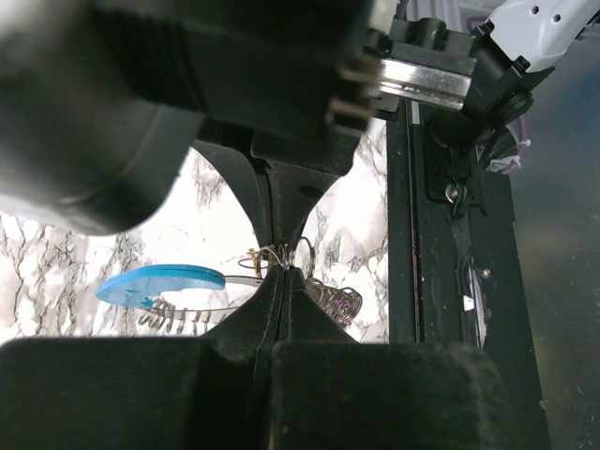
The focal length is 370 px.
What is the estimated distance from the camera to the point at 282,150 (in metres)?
0.077

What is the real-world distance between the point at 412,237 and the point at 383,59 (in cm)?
36.6

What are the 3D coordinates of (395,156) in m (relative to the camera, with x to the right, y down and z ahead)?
(0.114, -0.091, 0.453)

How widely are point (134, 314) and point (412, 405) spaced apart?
34.9cm

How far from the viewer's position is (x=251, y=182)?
12.1cm

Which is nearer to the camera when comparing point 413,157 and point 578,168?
point 413,157

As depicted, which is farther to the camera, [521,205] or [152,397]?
[521,205]

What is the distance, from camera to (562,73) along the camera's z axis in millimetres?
563

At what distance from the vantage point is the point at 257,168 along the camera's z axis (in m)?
0.112

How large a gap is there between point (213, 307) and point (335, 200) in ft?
0.572

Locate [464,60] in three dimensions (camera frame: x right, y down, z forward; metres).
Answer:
(0.033, -0.034, 0.074)

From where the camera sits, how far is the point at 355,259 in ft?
1.281

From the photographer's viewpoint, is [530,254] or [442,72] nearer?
[442,72]

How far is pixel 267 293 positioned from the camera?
112mm

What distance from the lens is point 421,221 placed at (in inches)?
16.66

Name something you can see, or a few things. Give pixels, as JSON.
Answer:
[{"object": "keyring", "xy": [160, 281]}]

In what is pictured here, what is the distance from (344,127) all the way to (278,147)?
14mm

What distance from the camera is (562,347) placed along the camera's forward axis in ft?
1.285
